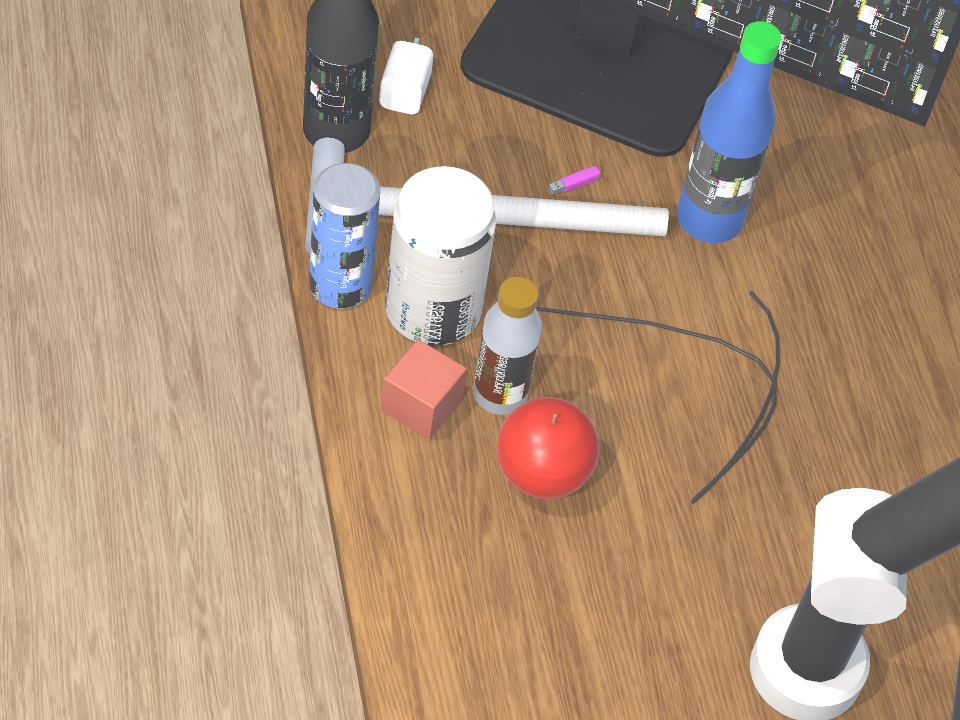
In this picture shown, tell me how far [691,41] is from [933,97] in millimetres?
258

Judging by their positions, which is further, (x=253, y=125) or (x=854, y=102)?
(x=253, y=125)

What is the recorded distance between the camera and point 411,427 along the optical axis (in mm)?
1756

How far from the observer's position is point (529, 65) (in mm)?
1982

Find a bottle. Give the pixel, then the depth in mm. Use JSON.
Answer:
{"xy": [508, 348], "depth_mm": 1698}

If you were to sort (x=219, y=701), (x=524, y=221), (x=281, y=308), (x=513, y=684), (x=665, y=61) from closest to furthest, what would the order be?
(x=513, y=684)
(x=524, y=221)
(x=665, y=61)
(x=219, y=701)
(x=281, y=308)

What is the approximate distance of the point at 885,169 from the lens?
196.4 cm

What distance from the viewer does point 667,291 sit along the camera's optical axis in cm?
186.2

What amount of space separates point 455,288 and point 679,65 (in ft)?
1.288

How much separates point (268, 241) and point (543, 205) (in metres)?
0.878

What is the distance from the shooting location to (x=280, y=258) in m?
2.676

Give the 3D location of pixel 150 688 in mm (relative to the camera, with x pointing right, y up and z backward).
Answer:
(-353, -352, -2335)

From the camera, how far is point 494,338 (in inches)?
66.83

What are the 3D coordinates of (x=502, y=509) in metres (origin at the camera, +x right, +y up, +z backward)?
(0.018, -0.118, -1.724)

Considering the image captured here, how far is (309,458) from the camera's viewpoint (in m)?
2.517

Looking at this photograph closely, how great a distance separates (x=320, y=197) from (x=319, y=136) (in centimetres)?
19.8

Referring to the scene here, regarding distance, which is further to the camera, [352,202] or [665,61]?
[665,61]

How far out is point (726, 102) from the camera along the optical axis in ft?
5.814
